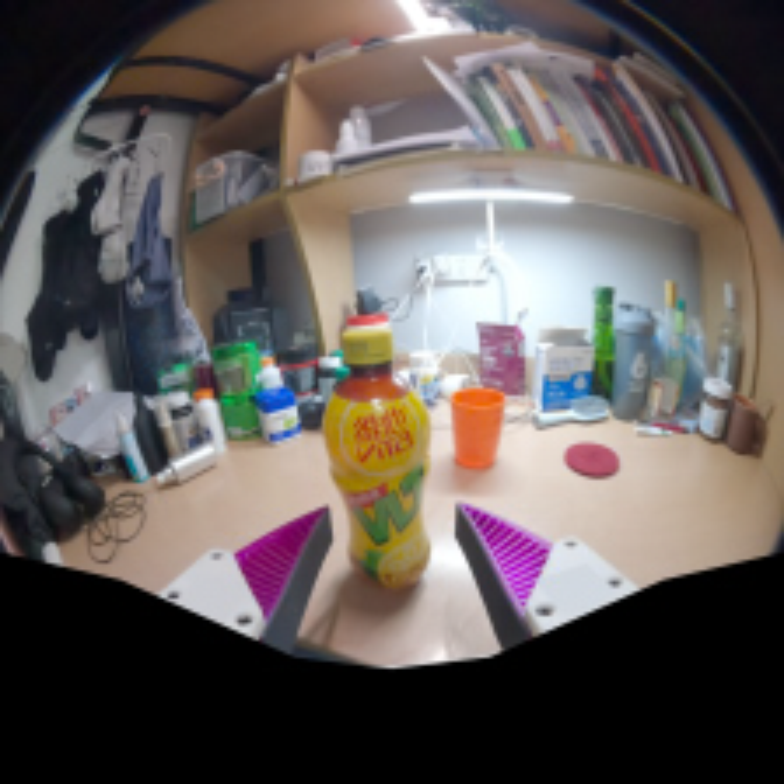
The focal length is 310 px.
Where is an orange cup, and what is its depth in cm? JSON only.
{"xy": [477, 428], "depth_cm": 37.5}
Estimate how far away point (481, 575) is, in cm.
10.0
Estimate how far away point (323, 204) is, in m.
0.569
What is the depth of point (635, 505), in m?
0.258
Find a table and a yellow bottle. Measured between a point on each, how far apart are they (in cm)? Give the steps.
Table: at (631, 509), depth ≈ 25.4 cm
Yellow bottle: at (379, 449), depth ≈ 16.4 cm
Difference across the image ≈ 30.8 cm
Depth difference = 25.4 - 16.4 = 9.0 cm
Distance = √(difference across the image² + depth difference²) = √(30.8² + 9.0²) = 32.1 cm
